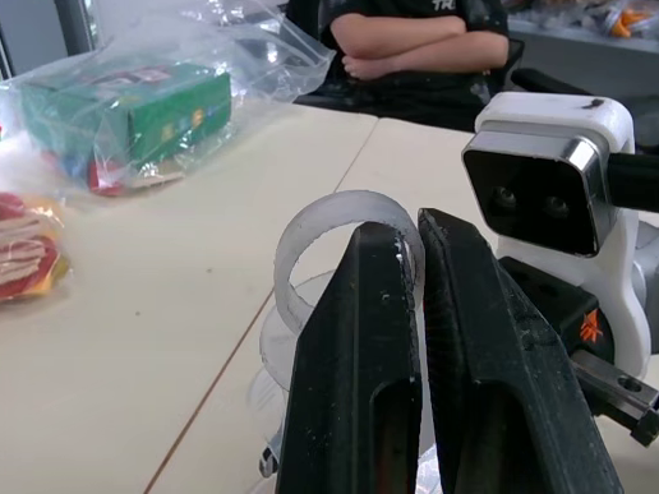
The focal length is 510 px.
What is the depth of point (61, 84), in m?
0.457
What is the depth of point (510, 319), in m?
0.066
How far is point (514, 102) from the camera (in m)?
0.162
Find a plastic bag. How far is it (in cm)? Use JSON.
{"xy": [130, 116], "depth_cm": 44.2}
